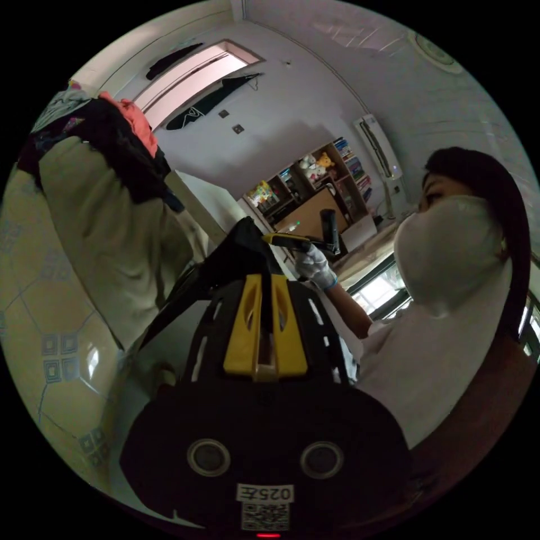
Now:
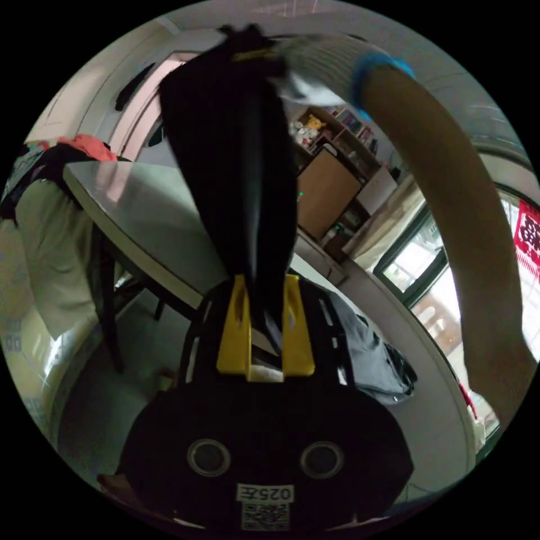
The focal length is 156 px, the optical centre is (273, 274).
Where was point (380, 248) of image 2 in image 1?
[350, 281]
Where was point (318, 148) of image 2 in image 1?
[321, 185]
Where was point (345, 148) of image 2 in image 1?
[344, 191]
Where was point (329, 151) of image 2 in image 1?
[330, 190]
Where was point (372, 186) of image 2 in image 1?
[356, 228]
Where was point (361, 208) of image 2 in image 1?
[342, 245]
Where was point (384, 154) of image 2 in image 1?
[374, 203]
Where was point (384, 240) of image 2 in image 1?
[355, 276]
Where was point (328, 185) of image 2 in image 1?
[320, 220]
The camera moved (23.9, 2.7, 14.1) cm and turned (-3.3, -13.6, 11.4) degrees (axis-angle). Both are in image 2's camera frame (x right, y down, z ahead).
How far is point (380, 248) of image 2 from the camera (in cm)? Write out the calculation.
Same point in image 1: (350, 281)
Lens distortion: too large to triangulate
Depth by eye: about 126.4 cm
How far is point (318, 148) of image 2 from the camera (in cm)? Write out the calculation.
Same point in image 1: (321, 185)
Lens distortion: too large to triangulate
Depth by eye: about 129.3 cm
